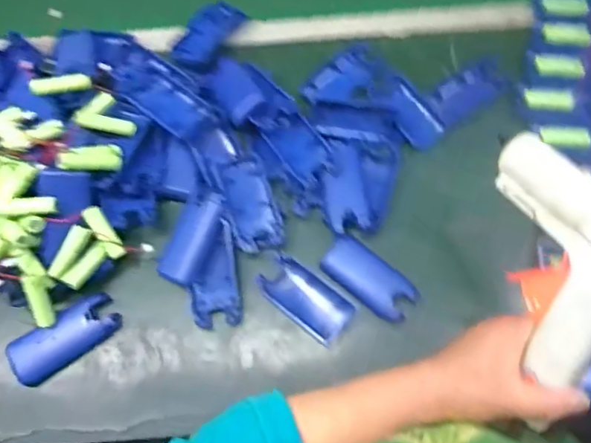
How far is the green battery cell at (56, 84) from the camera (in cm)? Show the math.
Edge pixels: (29, 88), (92, 80)
True size ≈ 6.4 cm
Size in the image = sqrt((92 - 29)^2 + (88 - 80)^2) = 64 px
Focal length ≈ 520 px
Distance from the camera = focal length * true size / size in the image = 520 * 6.4 / 64 = 52.0 cm
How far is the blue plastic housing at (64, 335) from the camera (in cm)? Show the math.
Edge pixels: (15, 377), (119, 314)
True size ≈ 11.1 cm
Size in the image = sqrt((119 - 15)^2 + (377 - 314)^2) = 122 px
Distance from the camera = focal length * true size / size in the image = 520 * 11.1 / 122 = 47.3 cm
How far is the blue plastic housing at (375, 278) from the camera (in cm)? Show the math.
Edge pixels: (336, 238), (416, 303)
True size ≈ 9.7 cm
Size in the image = sqrt((416 - 336)^2 + (303 - 238)^2) = 103 px
Distance from the camera = focal length * true size / size in the image = 520 * 9.7 / 103 = 49.0 cm
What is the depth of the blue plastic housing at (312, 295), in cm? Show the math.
Edge pixels: (259, 276), (337, 338)
True size ≈ 9.4 cm
Size in the image = sqrt((337 - 259)^2 + (338 - 276)^2) = 100 px
Distance from the camera = focal length * true size / size in the image = 520 * 9.4 / 100 = 48.9 cm
